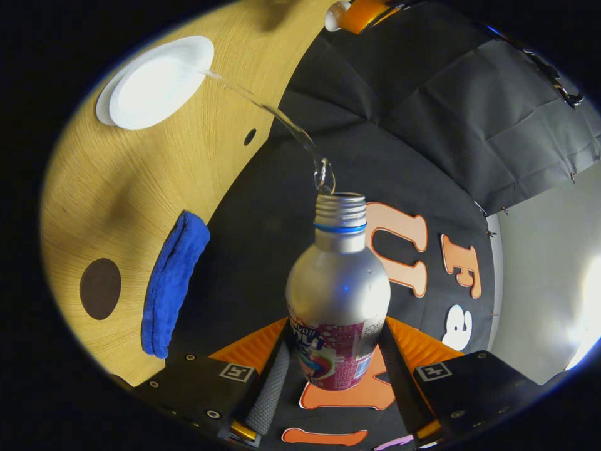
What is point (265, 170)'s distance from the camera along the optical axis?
2.086ft

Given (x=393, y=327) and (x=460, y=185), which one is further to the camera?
(x=460, y=185)

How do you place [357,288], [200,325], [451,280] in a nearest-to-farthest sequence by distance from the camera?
[357,288] → [200,325] → [451,280]

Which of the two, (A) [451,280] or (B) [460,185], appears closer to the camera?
(A) [451,280]

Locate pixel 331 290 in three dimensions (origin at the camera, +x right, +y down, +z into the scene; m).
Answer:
(0.014, 0.036, 0.092)

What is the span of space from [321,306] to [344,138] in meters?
0.83

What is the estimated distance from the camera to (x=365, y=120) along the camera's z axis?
0.76 metres

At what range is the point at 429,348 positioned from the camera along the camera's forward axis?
7.4 centimetres

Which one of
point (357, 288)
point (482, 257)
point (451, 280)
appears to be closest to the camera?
point (357, 288)

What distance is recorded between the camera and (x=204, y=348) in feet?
1.35

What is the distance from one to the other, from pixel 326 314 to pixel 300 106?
2.950ft

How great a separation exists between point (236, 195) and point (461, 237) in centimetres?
112.1

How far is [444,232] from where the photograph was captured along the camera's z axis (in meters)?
0.80

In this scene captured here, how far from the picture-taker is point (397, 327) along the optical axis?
0.11 metres

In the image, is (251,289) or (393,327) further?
(251,289)

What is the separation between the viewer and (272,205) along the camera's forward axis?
0.60 m

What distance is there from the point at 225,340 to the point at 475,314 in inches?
45.75

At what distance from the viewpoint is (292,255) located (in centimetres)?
56.1

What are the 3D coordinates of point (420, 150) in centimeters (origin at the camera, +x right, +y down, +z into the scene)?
(58.7, -44.6, 81.6)

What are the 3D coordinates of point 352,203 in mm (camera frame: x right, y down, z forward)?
(25, -13, 96)

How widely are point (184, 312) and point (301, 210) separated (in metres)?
0.49

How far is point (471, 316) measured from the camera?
64.1 centimetres

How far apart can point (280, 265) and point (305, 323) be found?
0.45m
